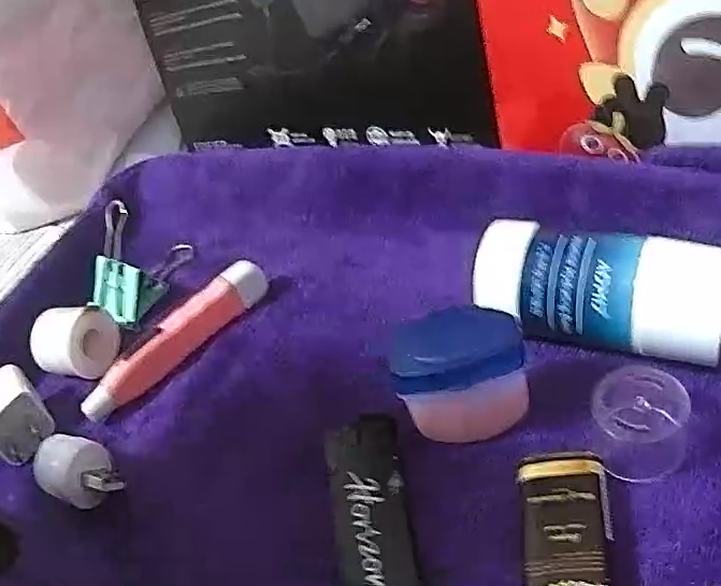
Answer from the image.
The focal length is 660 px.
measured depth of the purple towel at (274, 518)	19 centimetres.
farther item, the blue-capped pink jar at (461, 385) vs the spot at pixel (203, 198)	The spot at pixel (203, 198).
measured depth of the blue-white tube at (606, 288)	18 centimetres.
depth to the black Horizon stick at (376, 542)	16 centimetres.
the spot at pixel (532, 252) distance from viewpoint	19 centimetres.
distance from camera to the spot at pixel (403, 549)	15 centimetres.
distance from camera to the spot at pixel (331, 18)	29 centimetres.
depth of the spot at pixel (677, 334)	17 centimetres.
